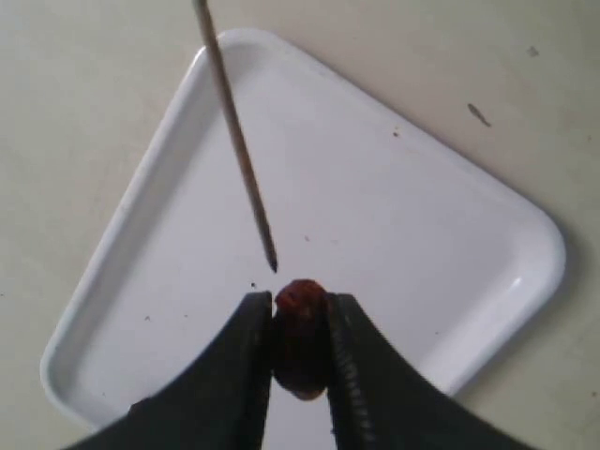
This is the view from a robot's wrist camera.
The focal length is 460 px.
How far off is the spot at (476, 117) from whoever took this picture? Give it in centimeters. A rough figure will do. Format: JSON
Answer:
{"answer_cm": 20}
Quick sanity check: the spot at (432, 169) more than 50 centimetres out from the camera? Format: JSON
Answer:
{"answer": false}
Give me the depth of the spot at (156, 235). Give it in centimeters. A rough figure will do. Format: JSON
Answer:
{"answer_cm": 25}
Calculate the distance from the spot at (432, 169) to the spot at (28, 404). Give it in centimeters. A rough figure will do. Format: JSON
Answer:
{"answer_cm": 30}
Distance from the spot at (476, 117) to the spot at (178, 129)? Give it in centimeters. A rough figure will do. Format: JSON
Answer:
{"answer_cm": 14}
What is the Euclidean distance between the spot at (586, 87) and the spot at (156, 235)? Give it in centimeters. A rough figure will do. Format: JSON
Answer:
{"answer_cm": 21}
